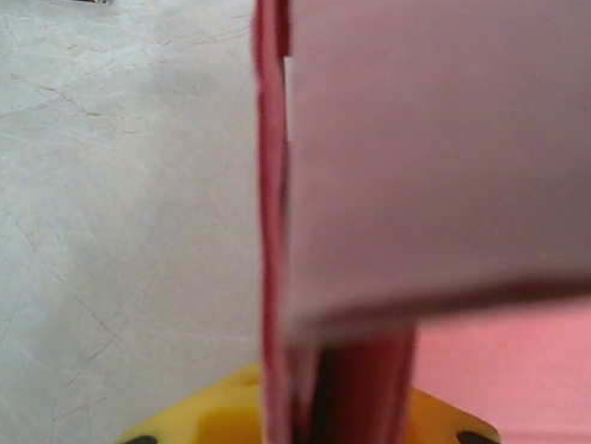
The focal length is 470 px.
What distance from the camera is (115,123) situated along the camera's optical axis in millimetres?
149

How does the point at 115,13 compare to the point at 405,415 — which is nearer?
the point at 405,415

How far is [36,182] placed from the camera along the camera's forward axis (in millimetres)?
142

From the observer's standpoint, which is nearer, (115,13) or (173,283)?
(173,283)

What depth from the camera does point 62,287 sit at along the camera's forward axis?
5.14 inches

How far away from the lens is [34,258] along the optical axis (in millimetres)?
133

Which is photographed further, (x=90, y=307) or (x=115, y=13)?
(x=115, y=13)

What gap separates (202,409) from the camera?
7.1 cm

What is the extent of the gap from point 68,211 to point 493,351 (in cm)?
12.6

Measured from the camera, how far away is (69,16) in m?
0.165

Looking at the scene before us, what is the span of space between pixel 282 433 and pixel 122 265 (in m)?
0.084

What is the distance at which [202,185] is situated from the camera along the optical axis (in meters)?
0.142

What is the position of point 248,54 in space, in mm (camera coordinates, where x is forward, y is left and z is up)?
(159, 16, 58)

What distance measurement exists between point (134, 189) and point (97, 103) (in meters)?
0.035

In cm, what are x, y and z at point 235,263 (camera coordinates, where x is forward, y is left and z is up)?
(13.3, 1.7, -1.2)

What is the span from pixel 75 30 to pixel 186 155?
0.218 feet

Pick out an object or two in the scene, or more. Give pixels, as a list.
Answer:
- box [474, 99]

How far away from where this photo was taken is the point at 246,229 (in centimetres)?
13.7
